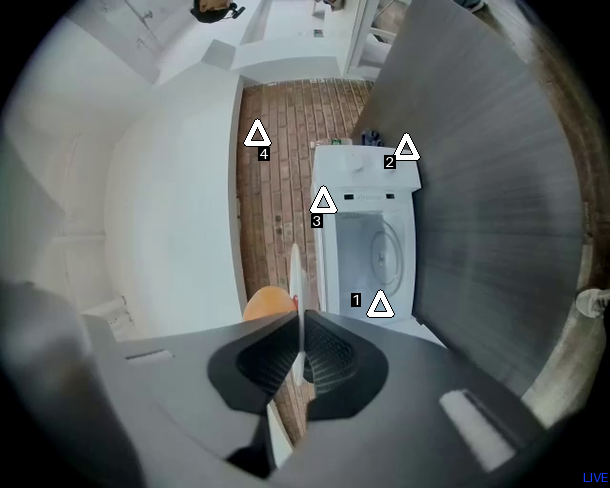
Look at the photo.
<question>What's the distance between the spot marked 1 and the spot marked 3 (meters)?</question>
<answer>0.377</answer>
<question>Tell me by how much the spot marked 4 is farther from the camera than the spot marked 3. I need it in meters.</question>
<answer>0.471</answer>
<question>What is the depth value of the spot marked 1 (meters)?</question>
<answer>0.418</answer>
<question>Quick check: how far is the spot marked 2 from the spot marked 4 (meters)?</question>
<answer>0.875</answer>
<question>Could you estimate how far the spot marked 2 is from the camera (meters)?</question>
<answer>0.305</answer>
